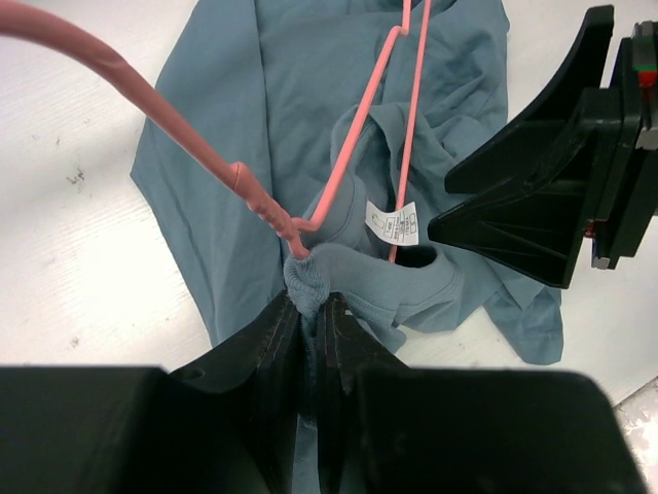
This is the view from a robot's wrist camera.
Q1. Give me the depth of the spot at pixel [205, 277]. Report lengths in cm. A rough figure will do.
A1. I'd estimate 32 cm.

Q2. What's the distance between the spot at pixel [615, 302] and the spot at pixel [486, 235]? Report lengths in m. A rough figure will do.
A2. It's about 0.24 m.

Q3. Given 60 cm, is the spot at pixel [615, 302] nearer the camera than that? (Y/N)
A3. Y.

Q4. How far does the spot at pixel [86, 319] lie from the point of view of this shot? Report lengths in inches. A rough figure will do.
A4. Approximately 13 in.

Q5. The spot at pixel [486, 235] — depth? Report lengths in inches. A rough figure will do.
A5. Around 9 in.

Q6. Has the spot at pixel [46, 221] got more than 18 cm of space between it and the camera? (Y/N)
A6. Y.

